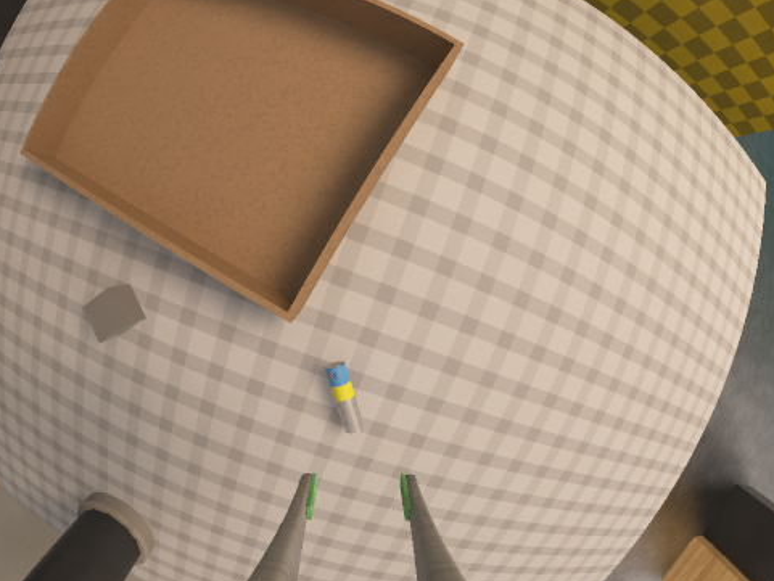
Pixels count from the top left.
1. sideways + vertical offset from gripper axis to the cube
left 16.9 cm and up 4.5 cm
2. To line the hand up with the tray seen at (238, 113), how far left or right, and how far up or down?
left 8.3 cm and up 17.9 cm
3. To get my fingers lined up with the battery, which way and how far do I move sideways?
left 1.0 cm
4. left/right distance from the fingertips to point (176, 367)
left 13.8 cm
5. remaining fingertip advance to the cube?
~9.1 cm
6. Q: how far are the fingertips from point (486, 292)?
~16.5 cm
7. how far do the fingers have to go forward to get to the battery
~11.0 cm
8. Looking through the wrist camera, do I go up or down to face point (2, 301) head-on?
up
